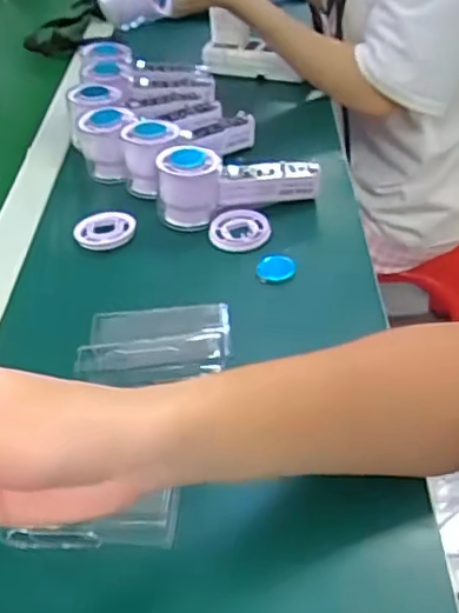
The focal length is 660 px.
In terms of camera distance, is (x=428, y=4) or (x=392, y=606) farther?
(x=428, y=4)

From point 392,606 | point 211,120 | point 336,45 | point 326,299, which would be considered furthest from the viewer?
point 336,45

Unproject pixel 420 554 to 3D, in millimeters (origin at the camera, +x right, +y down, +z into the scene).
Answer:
(105, 136, 360)

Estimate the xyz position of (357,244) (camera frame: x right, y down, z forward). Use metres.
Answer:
(0.115, -0.056, 0.595)

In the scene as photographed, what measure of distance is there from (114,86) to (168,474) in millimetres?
517

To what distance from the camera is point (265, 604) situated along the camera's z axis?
1.156 ft

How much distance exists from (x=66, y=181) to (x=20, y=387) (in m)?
0.42

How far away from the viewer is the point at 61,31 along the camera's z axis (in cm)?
98.3

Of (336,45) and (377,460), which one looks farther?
(336,45)

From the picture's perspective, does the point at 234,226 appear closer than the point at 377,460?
No

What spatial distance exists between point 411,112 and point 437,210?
17.3cm

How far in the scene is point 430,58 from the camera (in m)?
0.72

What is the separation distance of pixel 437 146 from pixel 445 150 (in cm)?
2.2

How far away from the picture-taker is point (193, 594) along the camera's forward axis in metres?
0.35

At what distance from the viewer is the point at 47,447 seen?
0.890 feet

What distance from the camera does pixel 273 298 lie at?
22.89 inches

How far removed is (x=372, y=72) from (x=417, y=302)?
0.90 metres

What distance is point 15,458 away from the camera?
10.46 inches

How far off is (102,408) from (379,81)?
57.5 centimetres

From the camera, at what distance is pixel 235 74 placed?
0.85 meters

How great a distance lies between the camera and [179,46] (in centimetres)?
87.8

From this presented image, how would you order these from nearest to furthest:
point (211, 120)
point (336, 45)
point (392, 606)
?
point (392, 606), point (211, 120), point (336, 45)

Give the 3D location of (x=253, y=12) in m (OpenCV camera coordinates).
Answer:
(0.028, -0.340, 0.765)
